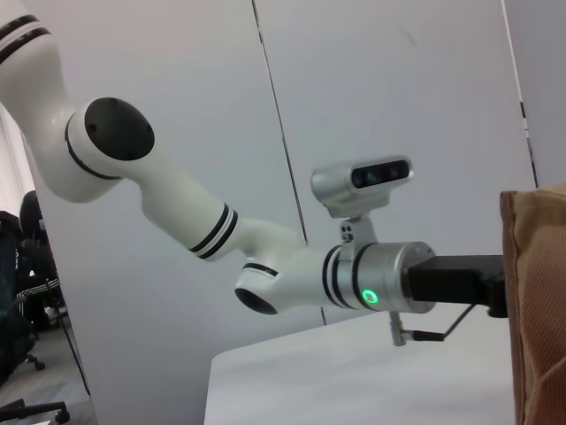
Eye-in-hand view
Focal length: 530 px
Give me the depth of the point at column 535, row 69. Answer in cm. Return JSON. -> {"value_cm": 86.0}
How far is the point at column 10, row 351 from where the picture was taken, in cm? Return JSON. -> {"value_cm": 329.9}
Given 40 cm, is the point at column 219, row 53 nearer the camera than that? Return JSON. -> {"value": false}
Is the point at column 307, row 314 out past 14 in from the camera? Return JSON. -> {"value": true}
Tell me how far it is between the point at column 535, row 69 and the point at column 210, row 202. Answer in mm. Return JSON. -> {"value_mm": 605}
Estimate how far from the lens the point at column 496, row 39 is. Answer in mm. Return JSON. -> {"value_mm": 883}
